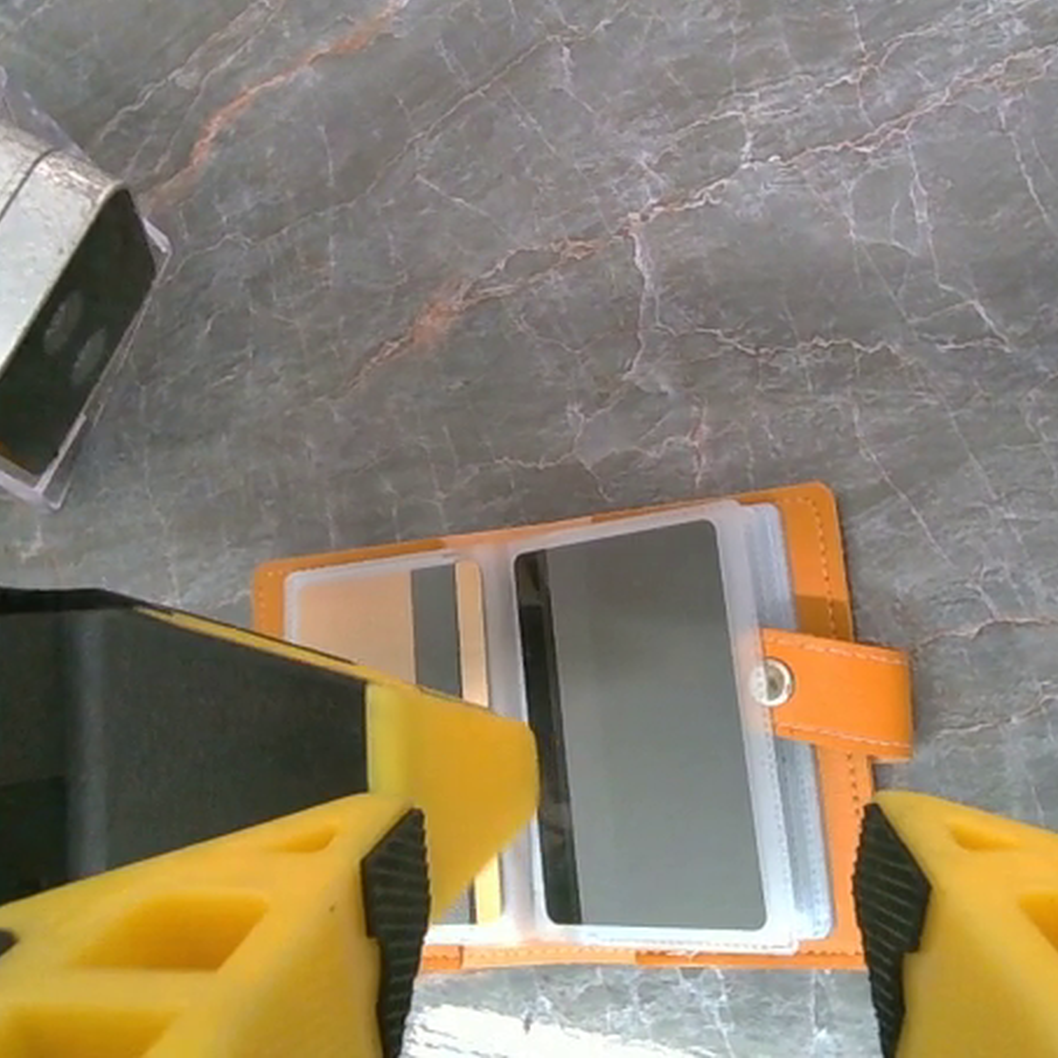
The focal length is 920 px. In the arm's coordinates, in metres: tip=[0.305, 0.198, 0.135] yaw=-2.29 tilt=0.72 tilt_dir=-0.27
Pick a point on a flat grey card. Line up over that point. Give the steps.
Flat grey card: pixel (652, 720)
Where the gripper would land: (813, 745)
Offset right in the image ~ -0.037 m
Offset up in the image ~ 0.003 m
Image right, in the arm's axes = (cos(yaw), sin(yaw)) = (cos(-2.29), sin(-2.29)) = (-0.659, -0.752)
Image up, in the arm's axes = (-sin(yaw), cos(yaw)) = (0.752, -0.659)
Move = offset right * image right + offset up * image up = -0.037 * (-0.659, -0.752) + 0.003 * (0.752, -0.659) = (0.027, 0.026) m
Goal = tip + move = (0.305, 0.198) + (0.027, 0.026) = (0.332, 0.224) m
Distance to move = sqrt(0.027**2 + 0.026**2) = 0.037 m
Already lined up (within 0.02 m)? 0.037 >= 0.02, so no
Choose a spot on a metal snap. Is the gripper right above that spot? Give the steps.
Metal snap: pixel (774, 683)
Where the gripper would land: (813, 745)
Offset right in the image ~ -0.008 m
Offset up in the image ~ 0.012 m
Image right, in the arm's axes = (cos(yaw), sin(yaw)) = (cos(-2.29), sin(-2.29)) = (-0.659, -0.752)
Image up, in the arm's axes = (-sin(yaw), cos(yaw)) = (0.752, -0.659)
Move = offset right * image right + offset up * image up = -0.008 * (-0.659, -0.752) + 0.012 * (0.752, -0.659) = (0.014, -0.002) m
Goal = tip + move = (0.305, 0.198) + (0.014, -0.002) = (0.319, 0.196) m
Distance to move = sqrt(0.014**2 + (-0.002)**2) = 0.014 m
Lined up (within 0.02 m)? 0.014 < 0.02, so yes
